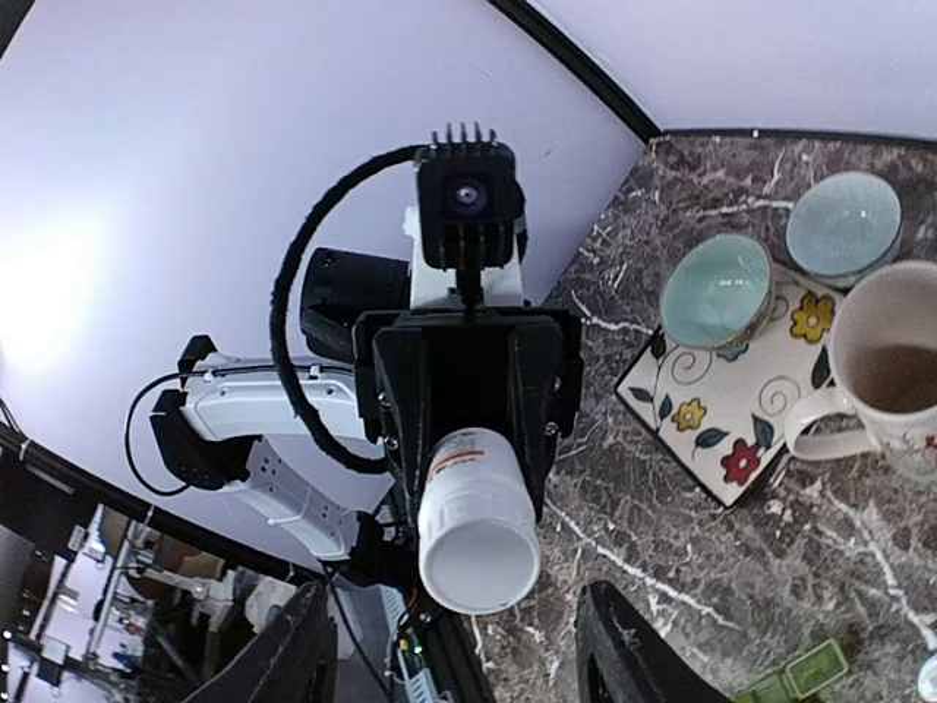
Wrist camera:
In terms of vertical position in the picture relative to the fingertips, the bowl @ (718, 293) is further up.
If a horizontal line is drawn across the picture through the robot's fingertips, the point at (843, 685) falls below it.
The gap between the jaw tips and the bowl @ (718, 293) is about 42.6 centimetres.
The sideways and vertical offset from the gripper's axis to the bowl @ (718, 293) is 24.5 centimetres right and 4.5 centimetres down.
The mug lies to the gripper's right.
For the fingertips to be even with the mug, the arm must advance 14.8 centimetres.
